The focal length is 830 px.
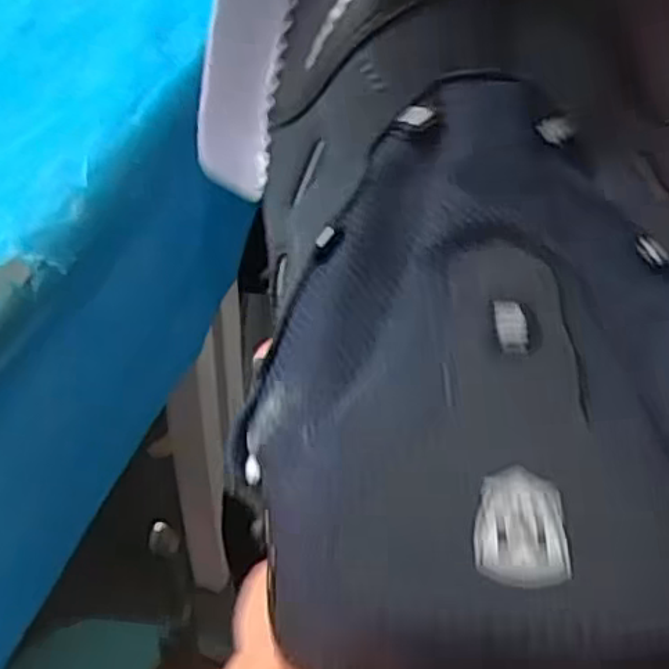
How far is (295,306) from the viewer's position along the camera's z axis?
0.206m

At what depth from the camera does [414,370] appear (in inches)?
7.06

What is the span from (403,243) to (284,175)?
7.1cm

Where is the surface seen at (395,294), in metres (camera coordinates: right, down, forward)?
(0.015, -0.010, 0.198)

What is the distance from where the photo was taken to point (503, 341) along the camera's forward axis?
0.584 feet

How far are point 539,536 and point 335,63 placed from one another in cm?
14.5

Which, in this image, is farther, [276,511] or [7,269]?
[7,269]

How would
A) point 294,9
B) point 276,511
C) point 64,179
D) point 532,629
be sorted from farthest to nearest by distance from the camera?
point 64,179
point 294,9
point 276,511
point 532,629

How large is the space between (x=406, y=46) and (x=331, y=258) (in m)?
0.065

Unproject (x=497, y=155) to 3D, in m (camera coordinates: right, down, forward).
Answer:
(0.044, -0.048, 0.218)

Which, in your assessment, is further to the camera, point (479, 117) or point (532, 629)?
point (479, 117)

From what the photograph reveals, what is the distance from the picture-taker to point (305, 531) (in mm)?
161

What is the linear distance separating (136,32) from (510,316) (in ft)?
1.513

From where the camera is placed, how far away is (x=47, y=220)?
434mm

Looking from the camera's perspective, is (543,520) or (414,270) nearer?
(543,520)

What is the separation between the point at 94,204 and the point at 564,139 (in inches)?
11.94

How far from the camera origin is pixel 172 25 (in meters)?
0.569

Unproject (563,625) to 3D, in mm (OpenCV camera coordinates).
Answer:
(41, 52, 146)

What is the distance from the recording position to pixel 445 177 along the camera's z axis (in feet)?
0.702

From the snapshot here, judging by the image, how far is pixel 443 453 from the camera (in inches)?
6.45

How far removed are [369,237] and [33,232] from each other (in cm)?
27.0

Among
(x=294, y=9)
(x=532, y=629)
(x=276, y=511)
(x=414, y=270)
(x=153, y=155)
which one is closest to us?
(x=532, y=629)

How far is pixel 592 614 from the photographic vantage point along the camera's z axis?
0.483 feet
